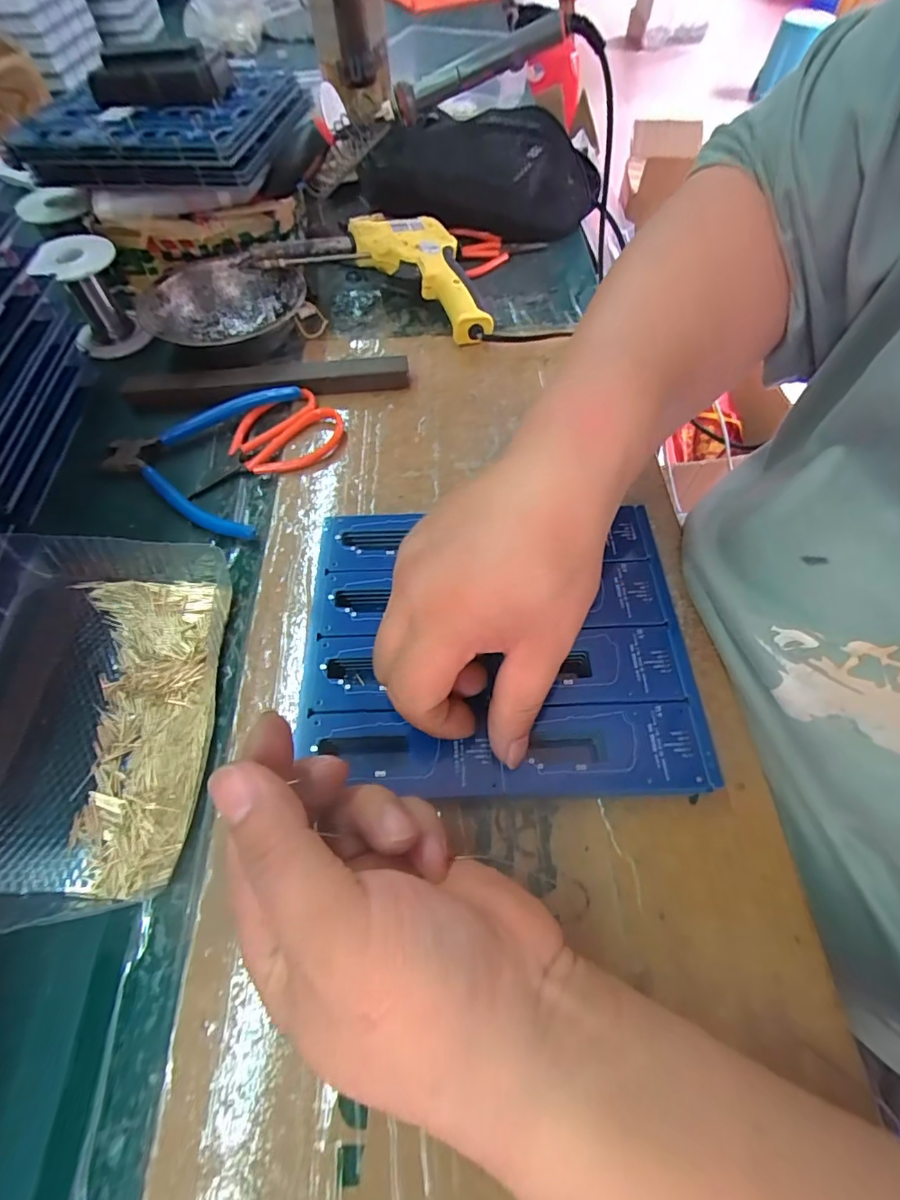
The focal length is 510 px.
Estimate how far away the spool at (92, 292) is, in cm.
41.6
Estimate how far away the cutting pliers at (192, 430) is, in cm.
35.9
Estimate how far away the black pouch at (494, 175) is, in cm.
51.0
